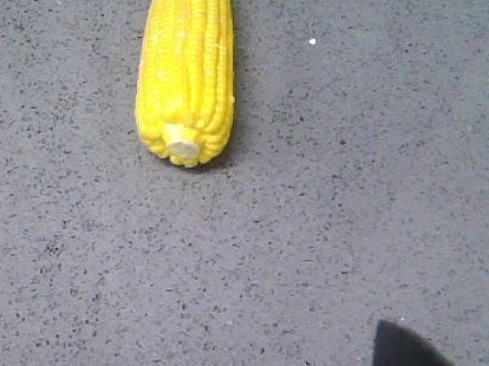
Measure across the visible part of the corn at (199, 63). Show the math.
True size ≈ 4.8 cm
Edges: (141, 63), (232, 63)
Size in pixels = 232 - 141 = 91 px
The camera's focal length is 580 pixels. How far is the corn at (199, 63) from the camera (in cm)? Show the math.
Depth = focal length · true size / size in pixels = 580 · 4.8 / 91 = 30.6 cm
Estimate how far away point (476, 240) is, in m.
0.294
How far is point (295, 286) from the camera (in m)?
0.279
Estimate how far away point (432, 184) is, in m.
0.311
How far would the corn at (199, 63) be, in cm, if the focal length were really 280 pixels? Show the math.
Depth = focal length · true size / size in pixels = 280 · 4.8 / 91 = 14.8 cm
